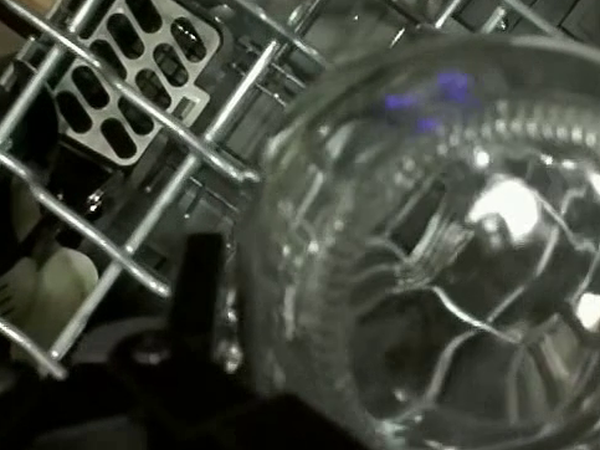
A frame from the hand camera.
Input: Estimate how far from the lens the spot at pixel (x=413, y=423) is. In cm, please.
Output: 14.6 cm
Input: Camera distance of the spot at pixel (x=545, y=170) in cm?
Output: 14.0 cm
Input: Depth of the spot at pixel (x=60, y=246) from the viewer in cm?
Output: 49.9 cm
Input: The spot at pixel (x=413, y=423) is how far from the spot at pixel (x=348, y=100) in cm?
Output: 5.3 cm
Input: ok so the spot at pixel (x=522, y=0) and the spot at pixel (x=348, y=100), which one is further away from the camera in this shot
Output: the spot at pixel (x=522, y=0)
